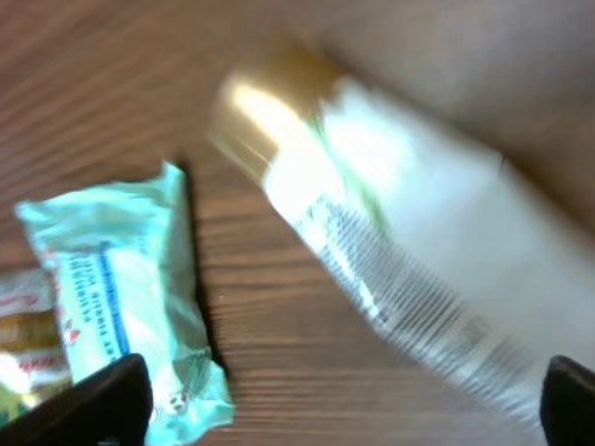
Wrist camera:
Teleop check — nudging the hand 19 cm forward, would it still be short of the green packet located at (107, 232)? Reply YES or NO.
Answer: NO
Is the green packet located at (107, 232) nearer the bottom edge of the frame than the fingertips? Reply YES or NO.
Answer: NO.
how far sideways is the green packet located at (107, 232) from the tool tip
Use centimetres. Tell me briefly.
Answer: I'd say 10 cm to the left.
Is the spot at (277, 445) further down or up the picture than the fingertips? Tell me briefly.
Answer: The spot at (277, 445) is further down in the picture.
